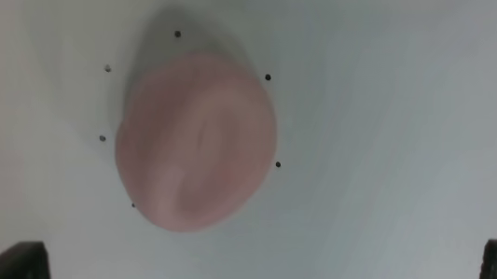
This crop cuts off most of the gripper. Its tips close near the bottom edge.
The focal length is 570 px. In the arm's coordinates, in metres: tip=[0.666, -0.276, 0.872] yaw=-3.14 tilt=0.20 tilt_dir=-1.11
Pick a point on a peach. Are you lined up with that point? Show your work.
Peach: at (195, 152)
Where the gripper would land: (267, 155)
Gap right in the picture: about -0.026 m
Gap up in the picture: about 0.004 m
Picture right, in the arm's axes = (cos(yaw), sin(yaw)) = (cos(-3.14), sin(-3.14)) = (-1.000, -0.002)
Picture up, in the arm's axes = (-sin(yaw), cos(yaw)) = (0.002, -1.000)
Move = gap right * picture right + gap up * picture up = -0.026 * (-1.000, -0.002) + 0.004 * (0.002, -1.000) = (0.026, -0.004) m
Goal = tip + move = (0.666, -0.276) + (0.026, -0.004) = (0.692, -0.280) m
Distance to move = sqrt(0.026^2 + (-0.004)^2) = 0.026 m
Lined up (within 0.02 m)? 0.026 >= 0.02, so no
